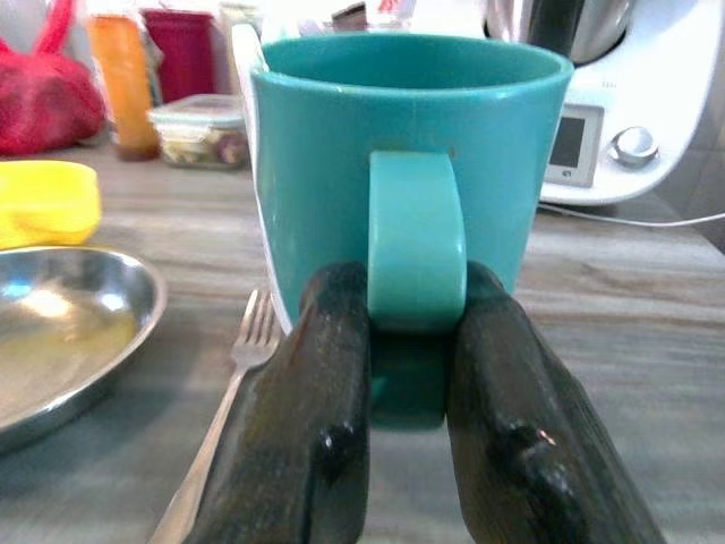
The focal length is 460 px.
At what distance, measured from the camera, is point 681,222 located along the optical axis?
0.425 metres

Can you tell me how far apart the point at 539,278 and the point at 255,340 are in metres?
0.205

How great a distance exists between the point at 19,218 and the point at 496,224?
28.1cm

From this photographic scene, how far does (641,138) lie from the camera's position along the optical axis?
408mm

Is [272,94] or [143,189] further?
[143,189]

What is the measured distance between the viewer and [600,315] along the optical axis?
0.288 m

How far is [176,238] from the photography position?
1.173 ft

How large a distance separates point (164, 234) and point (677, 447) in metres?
0.354

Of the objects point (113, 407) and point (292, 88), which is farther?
point (113, 407)

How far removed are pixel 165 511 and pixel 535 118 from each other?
0.171m

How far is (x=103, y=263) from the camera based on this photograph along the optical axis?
26.5 cm

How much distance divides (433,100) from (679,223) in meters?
0.441

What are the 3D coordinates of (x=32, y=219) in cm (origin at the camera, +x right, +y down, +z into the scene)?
(-19.4, -2.6, 27.0)

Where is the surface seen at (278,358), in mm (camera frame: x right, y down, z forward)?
(-12, 14, 66)

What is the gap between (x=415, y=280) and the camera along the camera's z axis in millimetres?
70

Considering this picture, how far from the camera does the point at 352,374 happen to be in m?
0.061

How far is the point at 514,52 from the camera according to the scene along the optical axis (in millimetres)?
137

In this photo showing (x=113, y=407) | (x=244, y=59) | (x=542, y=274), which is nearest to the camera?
(x=244, y=59)

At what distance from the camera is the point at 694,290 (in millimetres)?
322

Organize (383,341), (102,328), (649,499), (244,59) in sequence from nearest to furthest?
(383,341) < (244,59) < (649,499) < (102,328)

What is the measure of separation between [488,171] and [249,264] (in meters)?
0.252

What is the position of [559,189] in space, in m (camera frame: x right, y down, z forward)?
(0.182, -0.068, 0.421)
